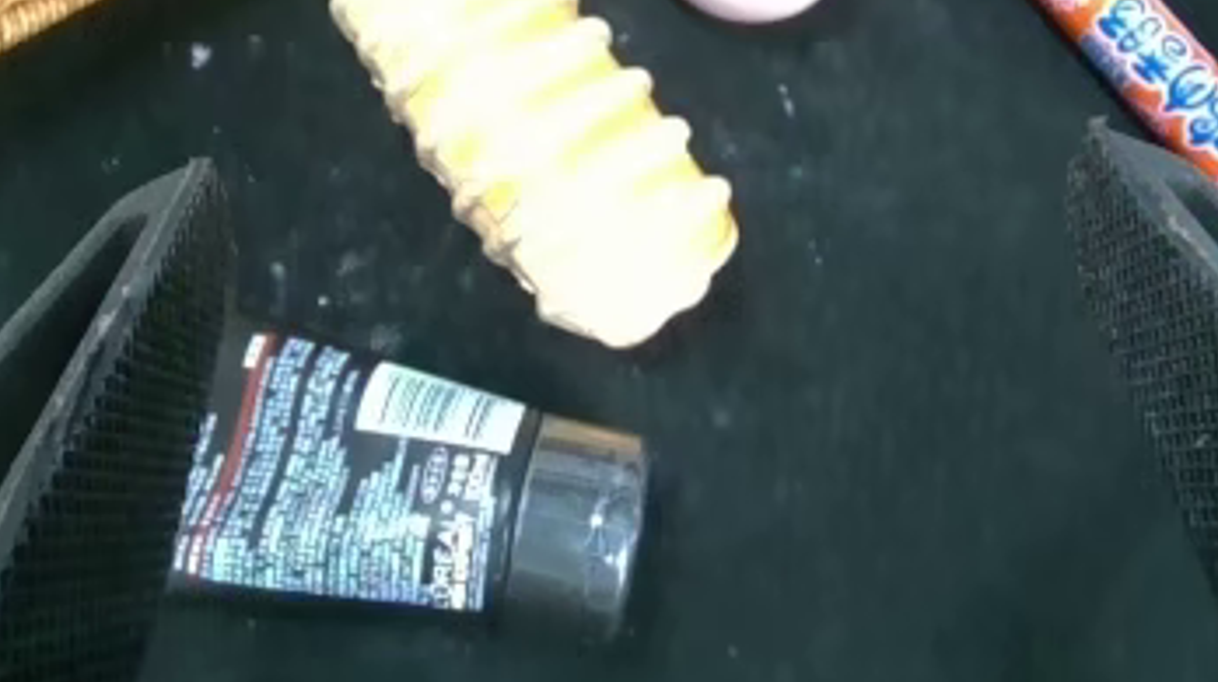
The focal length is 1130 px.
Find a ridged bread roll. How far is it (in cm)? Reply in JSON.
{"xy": [551, 148], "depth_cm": 28.9}
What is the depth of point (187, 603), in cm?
25.9
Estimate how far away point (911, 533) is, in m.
0.311
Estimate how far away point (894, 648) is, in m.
0.297
